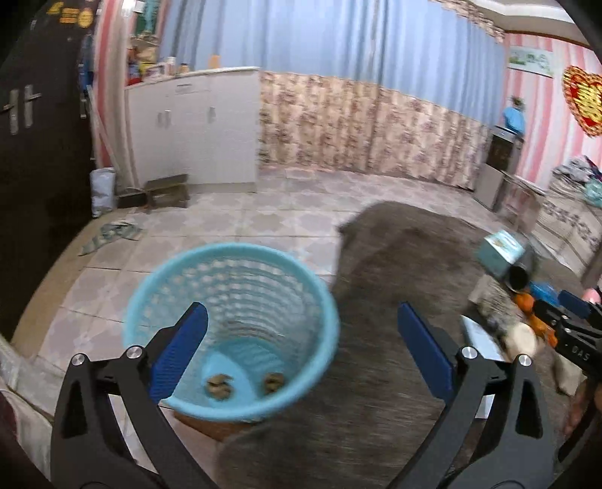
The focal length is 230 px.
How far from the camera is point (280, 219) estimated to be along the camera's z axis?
1.40 metres

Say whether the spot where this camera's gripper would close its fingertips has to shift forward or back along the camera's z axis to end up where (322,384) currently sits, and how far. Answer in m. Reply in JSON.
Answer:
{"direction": "forward", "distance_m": 0.054}

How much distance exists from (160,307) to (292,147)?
2086mm

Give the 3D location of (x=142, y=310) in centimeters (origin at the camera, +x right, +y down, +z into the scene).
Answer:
(-19.7, 8.8, 23.0)

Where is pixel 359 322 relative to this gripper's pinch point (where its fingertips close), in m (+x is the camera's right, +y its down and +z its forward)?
(0.066, 0.058, 0.113)

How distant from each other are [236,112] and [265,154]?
793 millimetres

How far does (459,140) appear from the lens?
2079 mm

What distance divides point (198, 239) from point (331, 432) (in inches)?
46.49

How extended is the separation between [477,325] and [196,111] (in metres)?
1.69

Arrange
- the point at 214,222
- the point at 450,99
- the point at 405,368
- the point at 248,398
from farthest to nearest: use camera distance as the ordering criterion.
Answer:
the point at 450,99
the point at 214,222
the point at 248,398
the point at 405,368

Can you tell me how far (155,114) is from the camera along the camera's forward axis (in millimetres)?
1201

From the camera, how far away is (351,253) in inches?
15.54

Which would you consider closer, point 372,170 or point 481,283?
point 481,283

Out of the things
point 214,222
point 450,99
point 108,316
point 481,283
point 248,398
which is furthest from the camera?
point 450,99

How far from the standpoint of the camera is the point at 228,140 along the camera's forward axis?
143.8 cm

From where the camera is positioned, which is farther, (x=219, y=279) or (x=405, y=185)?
(x=405, y=185)

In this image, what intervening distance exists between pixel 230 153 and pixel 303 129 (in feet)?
2.79

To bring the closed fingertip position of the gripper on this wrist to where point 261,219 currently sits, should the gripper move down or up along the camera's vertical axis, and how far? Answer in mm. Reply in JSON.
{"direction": "up", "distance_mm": 154}

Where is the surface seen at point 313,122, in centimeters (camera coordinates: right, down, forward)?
(11.9, -109.5, 197.9)

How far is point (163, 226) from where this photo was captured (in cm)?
123.4

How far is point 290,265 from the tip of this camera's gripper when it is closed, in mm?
186

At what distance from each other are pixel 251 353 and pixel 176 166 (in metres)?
1.52

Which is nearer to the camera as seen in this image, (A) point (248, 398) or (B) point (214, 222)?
(A) point (248, 398)

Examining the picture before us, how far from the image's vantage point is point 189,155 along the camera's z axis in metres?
1.43

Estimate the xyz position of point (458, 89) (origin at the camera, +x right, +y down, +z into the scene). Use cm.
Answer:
(176.9, -168.1, 172.9)

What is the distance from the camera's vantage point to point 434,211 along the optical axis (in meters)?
1.78

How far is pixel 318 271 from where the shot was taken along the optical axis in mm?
1052
